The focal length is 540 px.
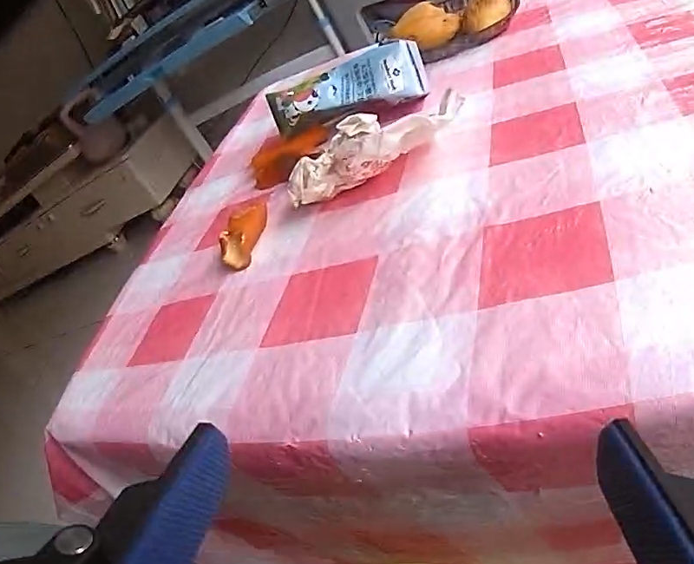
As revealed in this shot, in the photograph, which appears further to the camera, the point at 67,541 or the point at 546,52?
the point at 546,52

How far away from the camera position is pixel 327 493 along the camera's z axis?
22.8 centimetres

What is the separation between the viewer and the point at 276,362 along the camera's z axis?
249 mm

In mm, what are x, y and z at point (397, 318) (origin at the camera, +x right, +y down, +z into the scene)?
(22, 16, 230)

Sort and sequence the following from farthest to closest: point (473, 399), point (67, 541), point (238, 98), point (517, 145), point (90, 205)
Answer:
point (90, 205) → point (238, 98) → point (517, 145) → point (473, 399) → point (67, 541)

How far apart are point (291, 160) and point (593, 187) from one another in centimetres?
23.2

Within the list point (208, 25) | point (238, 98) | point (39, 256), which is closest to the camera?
point (208, 25)

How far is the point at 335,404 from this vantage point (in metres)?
0.209

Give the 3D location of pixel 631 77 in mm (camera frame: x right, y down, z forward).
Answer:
(174, -130, 281)

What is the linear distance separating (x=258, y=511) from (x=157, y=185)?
1546 millimetres

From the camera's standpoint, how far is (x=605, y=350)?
0.163 meters

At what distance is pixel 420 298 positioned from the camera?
0.232 metres

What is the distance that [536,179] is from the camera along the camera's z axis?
25.4 centimetres

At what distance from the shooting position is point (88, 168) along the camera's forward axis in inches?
65.71

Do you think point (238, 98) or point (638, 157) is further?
point (238, 98)

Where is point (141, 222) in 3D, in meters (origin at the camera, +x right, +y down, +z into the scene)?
(-0.792, -0.226, 1.938)

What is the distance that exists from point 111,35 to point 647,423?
170.9cm

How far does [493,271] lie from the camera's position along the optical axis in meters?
0.222

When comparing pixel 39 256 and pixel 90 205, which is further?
pixel 39 256

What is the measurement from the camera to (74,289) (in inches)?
74.35

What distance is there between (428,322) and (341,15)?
1287 mm

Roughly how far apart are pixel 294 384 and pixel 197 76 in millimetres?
1715

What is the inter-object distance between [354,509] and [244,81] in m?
1.677
